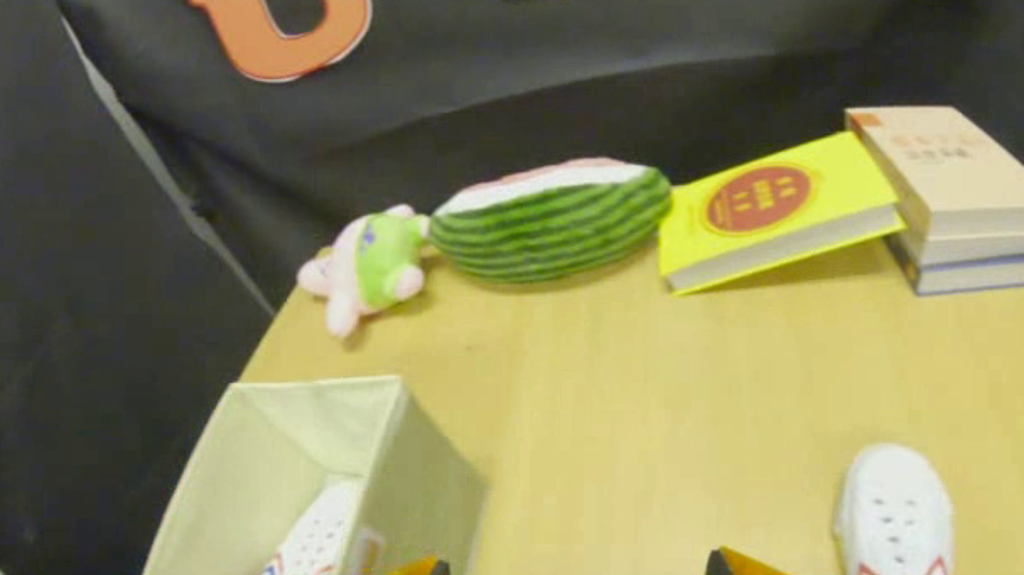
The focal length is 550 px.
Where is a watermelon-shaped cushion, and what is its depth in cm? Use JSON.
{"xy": [545, 221], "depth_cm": 57.7}
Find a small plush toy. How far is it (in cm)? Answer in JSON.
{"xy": [365, 272], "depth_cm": 65.6}
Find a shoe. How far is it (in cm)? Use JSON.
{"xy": [889, 513], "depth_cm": 31.6}
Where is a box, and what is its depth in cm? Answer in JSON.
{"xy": [291, 432], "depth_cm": 45.5}
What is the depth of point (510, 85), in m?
0.72
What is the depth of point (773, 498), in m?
0.40
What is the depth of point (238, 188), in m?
0.90
